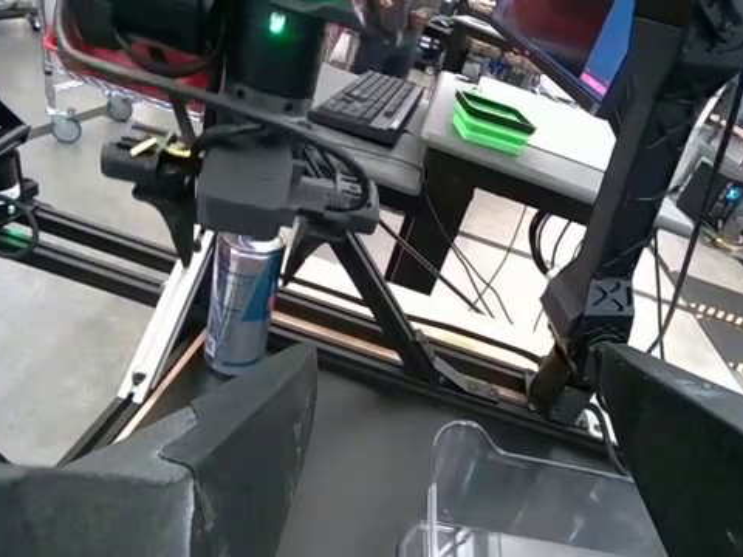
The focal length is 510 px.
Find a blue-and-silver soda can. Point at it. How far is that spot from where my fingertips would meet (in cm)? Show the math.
Where the fingertips would meet: at (460, 367), depth ≈ 10.9 cm
Blue-and-silver soda can: at (240, 304), depth ≈ 40.5 cm
Forward = object depth - fingertip depth = 40.5 - 10.9 = 29.6 cm
Right of the fingertips ≈ -14.8 cm
Down from the fingertips ≈ 0.0 cm
Total distance = √(forward² + right² + down²) = √(29.6² + (-14.8)² + 0.0²) = 33.1 cm
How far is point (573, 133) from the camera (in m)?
0.95
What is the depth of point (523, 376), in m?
0.54
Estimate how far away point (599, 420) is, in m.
0.51
